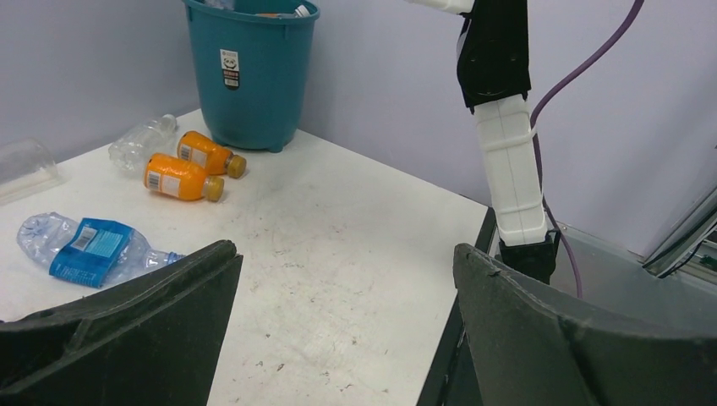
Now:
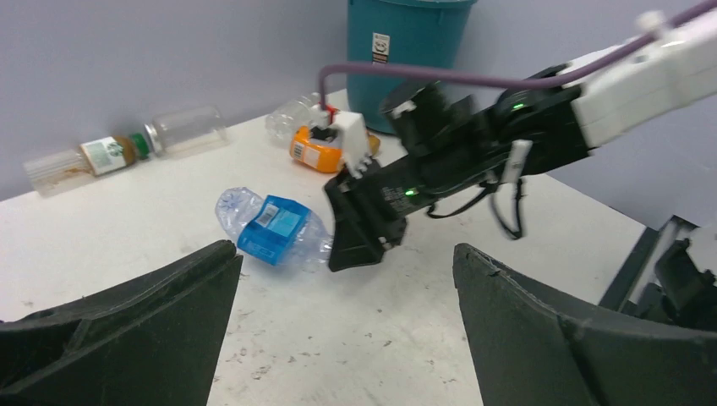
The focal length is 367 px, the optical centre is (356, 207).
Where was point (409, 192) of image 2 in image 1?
moved
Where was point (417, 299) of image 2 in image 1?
[304, 314]
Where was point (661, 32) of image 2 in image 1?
moved
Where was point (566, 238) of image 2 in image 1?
[430, 228]
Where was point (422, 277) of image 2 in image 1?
[306, 291]
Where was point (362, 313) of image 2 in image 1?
[249, 342]
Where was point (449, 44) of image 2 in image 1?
[300, 59]
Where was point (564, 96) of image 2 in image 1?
moved
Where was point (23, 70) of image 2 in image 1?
out of view
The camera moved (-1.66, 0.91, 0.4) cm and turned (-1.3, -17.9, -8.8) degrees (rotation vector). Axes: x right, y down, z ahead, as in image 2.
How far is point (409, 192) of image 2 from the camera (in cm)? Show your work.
In image 1: it moved, so can't triangulate
Estimated depth ≈ 35.5 cm
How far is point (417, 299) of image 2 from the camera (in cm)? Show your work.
In image 1: (304, 314)
Lens distortion: small
With the camera's turn undone = (304, 314) rotated by (1.3, 17.9, 8.8) degrees = (404, 304)
Parallax in x = 404 − 417 = -13 px
Pixels from centre = 404 − 356 = 48 px
Depth = (focal length × move right − pixels from centre × move ahead) ÷ parallax = (367 × (-1.66) − 48 × 0.4) ÷ (-13) = (-609.22 − 19.2) ÷ (-13) = -628.42 ÷ (-13) = 48.3 cm
